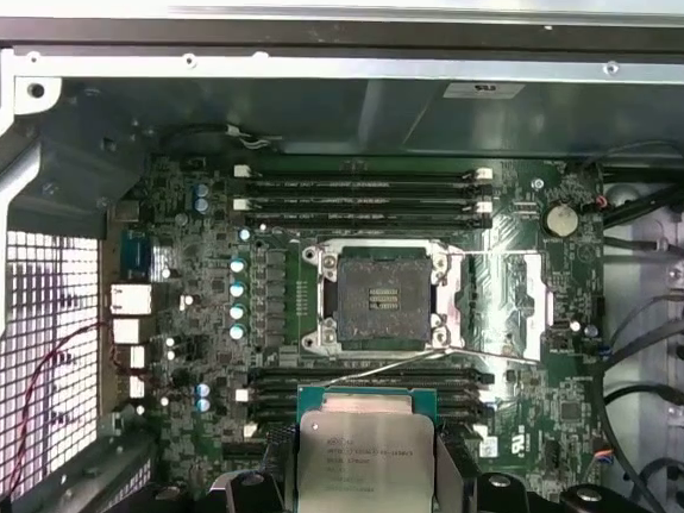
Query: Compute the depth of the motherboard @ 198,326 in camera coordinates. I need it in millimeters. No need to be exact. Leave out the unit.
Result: 296
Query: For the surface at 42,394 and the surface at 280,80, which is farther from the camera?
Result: surface at 42,394
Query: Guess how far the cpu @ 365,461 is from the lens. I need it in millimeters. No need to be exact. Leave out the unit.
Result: 148
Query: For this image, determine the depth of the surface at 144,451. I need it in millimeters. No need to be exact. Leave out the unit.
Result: 279
